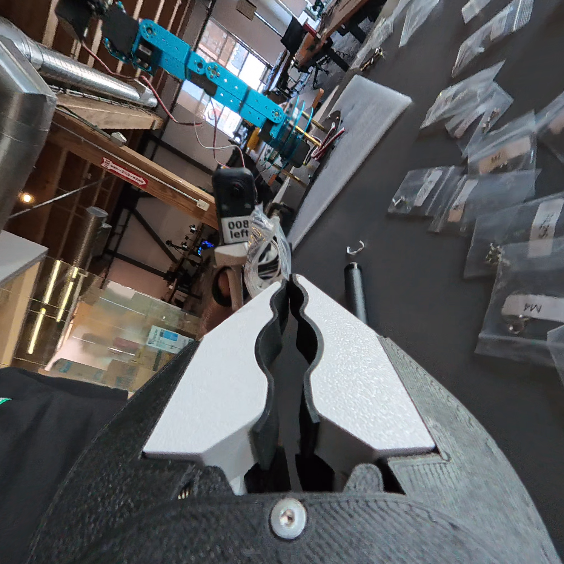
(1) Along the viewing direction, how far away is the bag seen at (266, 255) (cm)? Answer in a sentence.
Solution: The distance from the camera to the bag seen at (266, 255) is 17.5 cm.
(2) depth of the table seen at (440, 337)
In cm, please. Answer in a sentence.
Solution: The z-distance from the camera to the table seen at (440, 337) is 17.5 cm.
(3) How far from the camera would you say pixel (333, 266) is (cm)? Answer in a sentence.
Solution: The estimated depth of pixel (333, 266) from the camera is 33.2 cm.
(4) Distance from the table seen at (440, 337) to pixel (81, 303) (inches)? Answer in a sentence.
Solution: The vector from pixel (81, 303) to the table seen at (440, 337) has a length of 156.4 in.
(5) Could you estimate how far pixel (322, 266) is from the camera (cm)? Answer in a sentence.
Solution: Looking through the camera, pixel (322, 266) is about 35.6 cm away.
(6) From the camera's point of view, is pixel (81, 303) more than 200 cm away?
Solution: Yes.
